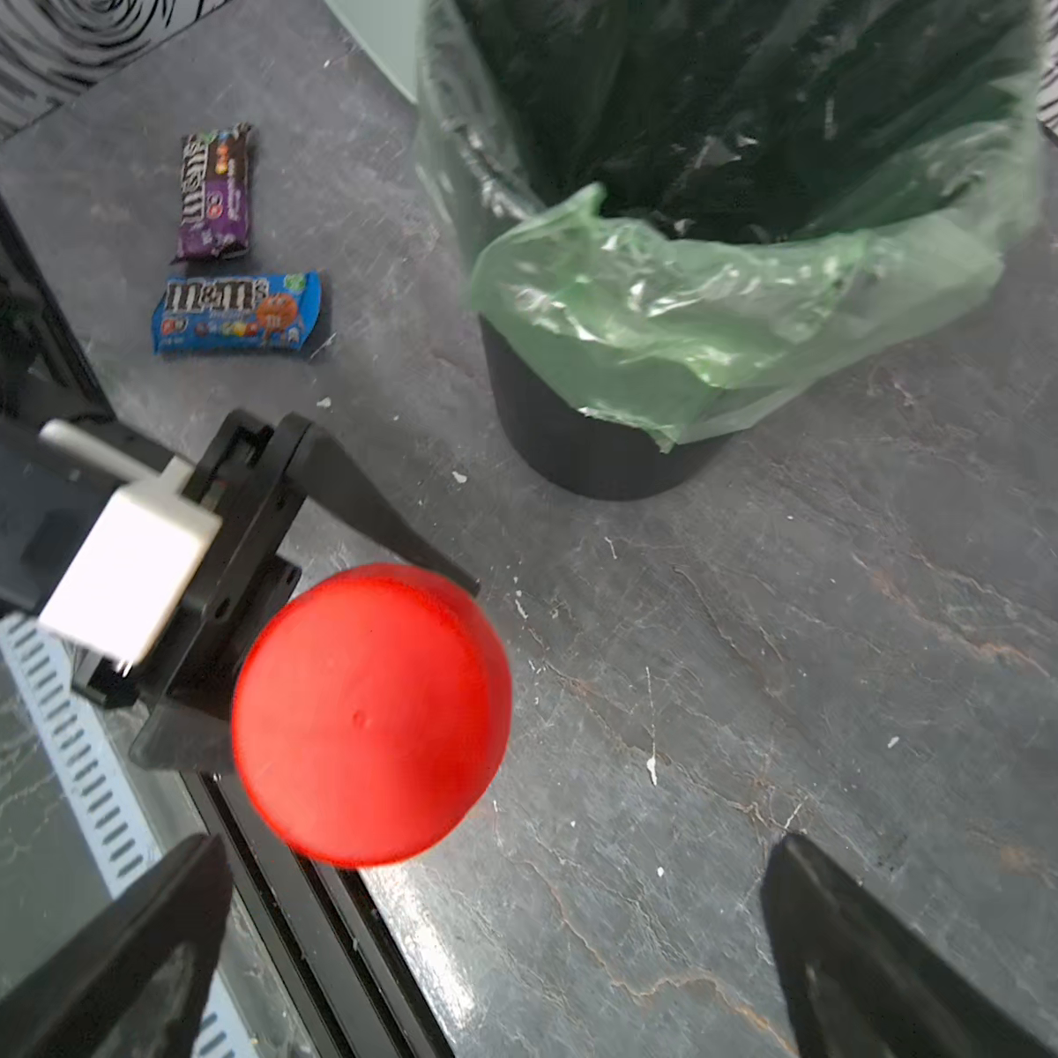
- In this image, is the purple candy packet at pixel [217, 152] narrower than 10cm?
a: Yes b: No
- a
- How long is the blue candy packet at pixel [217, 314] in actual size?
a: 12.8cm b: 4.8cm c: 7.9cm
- a
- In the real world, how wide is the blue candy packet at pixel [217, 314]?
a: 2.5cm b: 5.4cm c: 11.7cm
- b
